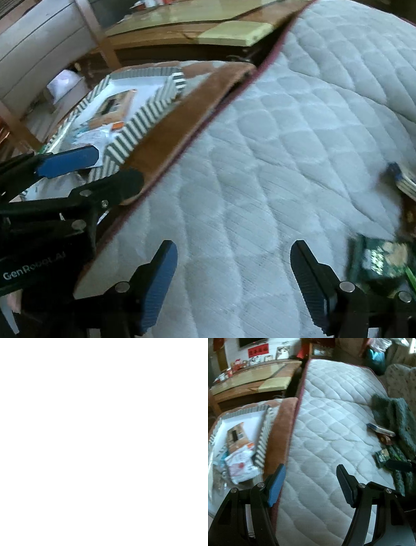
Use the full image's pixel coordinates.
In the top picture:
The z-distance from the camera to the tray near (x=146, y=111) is 0.290 metres.
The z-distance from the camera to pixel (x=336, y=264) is 0.177 metres.
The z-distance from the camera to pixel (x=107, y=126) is 0.281 metres.
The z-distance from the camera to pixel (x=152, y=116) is 0.303 metres.
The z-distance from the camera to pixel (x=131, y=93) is 0.362 metres.
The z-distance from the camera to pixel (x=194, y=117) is 0.319 metres.
